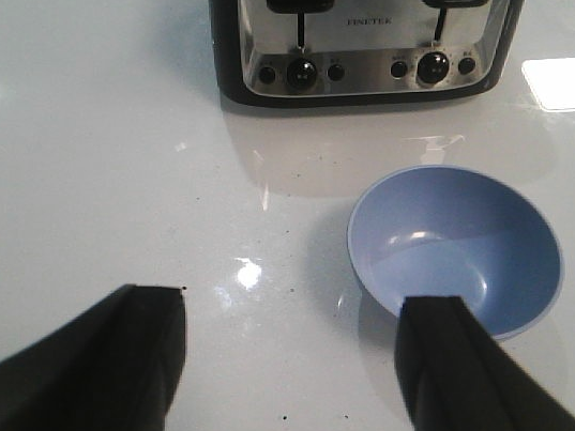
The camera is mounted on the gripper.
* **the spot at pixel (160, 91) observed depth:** 20.3 inches
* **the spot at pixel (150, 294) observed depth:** 4.3 inches
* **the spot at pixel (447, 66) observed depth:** 17.7 inches
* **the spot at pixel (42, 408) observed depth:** 2.9 inches
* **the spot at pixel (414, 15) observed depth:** 16.5 inches
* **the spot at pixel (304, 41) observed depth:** 17.1 inches
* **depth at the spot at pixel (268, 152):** 18.2 inches
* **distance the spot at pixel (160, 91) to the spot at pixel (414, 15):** 9.8 inches
